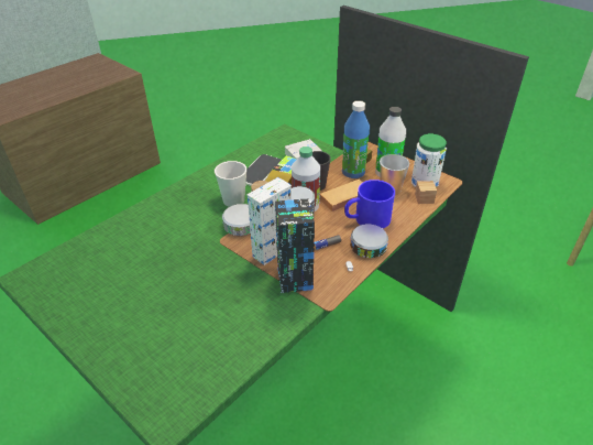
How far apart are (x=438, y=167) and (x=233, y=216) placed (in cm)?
52.8

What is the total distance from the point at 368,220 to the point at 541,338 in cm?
103.2

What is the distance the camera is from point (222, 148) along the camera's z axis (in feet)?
9.175

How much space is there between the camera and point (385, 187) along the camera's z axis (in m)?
1.217

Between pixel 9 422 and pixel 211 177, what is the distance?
1010mm

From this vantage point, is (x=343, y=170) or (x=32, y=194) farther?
(x=32, y=194)

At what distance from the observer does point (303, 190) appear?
1.126 m

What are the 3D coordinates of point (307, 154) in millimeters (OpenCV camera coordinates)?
(26, -156, 1168)

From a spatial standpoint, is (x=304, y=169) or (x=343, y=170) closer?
(x=304, y=169)

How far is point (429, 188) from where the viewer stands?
1261 mm

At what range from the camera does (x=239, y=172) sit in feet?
4.197

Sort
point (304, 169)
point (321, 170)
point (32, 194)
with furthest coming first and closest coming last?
1. point (32, 194)
2. point (321, 170)
3. point (304, 169)

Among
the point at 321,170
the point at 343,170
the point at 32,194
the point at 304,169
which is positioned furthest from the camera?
the point at 32,194

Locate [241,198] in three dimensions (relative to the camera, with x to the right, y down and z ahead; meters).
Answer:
(-0.137, -0.059, 1.273)

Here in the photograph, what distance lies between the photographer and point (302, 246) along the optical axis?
3.205ft

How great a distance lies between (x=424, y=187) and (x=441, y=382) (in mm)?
761

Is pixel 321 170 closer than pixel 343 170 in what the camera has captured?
Yes

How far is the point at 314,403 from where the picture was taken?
1.623 metres

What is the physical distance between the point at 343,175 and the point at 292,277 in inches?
17.54

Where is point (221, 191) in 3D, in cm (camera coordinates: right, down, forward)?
(-18.4, -7.7, 125.5)

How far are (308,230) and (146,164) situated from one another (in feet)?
6.122

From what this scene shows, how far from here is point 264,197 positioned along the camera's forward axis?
1.018 m

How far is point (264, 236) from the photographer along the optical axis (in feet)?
3.504
